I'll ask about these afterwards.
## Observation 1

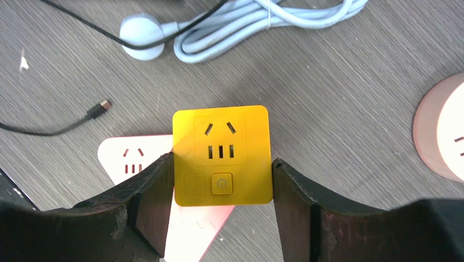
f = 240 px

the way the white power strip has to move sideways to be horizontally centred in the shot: right.
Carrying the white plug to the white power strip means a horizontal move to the left in the frame.
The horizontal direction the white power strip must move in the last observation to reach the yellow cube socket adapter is right.
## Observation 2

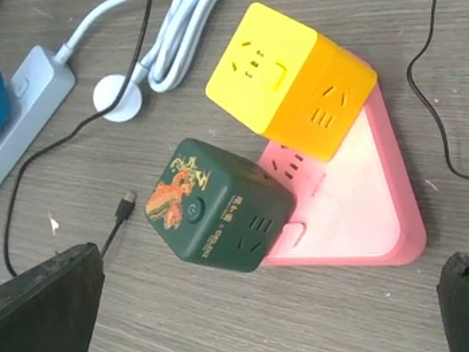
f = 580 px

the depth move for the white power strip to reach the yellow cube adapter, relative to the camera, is closer
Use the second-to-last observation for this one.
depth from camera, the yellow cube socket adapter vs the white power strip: closer
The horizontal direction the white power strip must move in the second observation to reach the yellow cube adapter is right.
